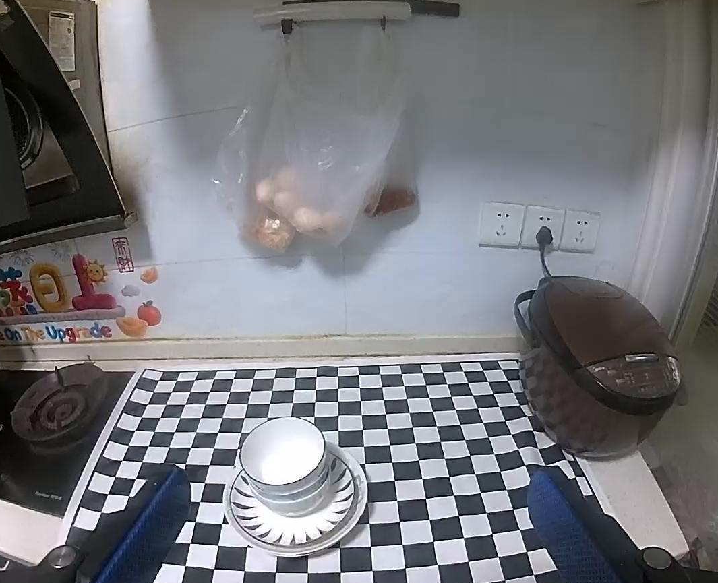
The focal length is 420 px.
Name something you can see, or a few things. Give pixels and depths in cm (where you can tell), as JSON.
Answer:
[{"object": "gas hob", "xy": [54, 411], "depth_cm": 61.5}, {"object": "brown rice cooker", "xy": [596, 364]}, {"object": "checkered cloth", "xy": [428, 431], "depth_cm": 61.2}]

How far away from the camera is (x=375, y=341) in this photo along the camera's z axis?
800 millimetres

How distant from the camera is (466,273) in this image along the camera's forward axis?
0.735 meters

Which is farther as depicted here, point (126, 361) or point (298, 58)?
point (126, 361)

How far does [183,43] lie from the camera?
0.528 meters

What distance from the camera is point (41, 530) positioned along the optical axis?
0.410 meters

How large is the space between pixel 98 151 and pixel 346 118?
365 mm

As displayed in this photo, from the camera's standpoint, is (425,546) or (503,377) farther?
(503,377)

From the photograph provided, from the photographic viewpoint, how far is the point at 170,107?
580mm

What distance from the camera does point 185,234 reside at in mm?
697

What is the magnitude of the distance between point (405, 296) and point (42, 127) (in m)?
0.683

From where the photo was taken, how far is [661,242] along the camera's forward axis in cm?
66.2

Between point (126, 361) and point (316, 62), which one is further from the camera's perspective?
point (126, 361)

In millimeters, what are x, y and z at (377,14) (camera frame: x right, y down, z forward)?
(22, -395, 499)

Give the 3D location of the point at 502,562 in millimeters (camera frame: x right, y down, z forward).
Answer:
(170, 316, 398)

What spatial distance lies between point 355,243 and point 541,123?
0.372 meters

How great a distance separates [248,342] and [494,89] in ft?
2.093

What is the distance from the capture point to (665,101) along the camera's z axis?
559 millimetres
